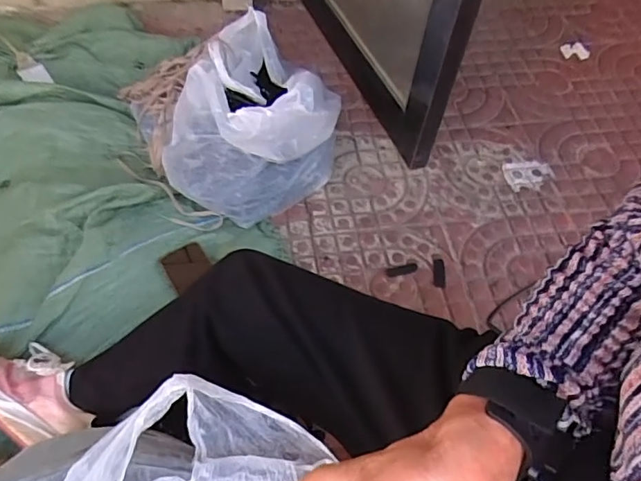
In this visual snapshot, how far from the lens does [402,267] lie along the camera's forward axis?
932 millimetres

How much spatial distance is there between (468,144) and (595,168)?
0.28 metres

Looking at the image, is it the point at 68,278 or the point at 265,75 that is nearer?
the point at 68,278

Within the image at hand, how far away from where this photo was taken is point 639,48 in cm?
151.9

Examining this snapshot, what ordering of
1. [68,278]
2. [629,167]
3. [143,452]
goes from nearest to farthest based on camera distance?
[143,452], [68,278], [629,167]

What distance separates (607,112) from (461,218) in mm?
570

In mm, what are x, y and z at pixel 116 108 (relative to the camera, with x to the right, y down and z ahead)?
(-424, -274, 1057)

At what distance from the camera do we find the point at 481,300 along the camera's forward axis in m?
0.92

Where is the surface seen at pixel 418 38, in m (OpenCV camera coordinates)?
(0.260, -0.536, 1.400)

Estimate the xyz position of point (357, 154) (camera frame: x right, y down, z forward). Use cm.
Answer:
(7.8, -18.4, 112.4)

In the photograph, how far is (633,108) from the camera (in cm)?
132.8

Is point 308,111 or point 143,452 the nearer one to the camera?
point 143,452

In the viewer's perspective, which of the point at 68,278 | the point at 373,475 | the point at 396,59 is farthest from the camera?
the point at 396,59

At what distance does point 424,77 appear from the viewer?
100.8cm

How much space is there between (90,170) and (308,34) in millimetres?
721

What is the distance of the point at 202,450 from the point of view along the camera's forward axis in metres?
0.41

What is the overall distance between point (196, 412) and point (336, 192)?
0.69 meters

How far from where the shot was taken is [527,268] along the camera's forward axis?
97.8cm

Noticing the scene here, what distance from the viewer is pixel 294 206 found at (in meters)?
1.00

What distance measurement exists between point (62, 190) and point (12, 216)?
101 millimetres

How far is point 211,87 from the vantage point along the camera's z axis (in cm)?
91.4

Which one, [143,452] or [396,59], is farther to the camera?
[396,59]

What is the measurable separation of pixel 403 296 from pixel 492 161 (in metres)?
0.45
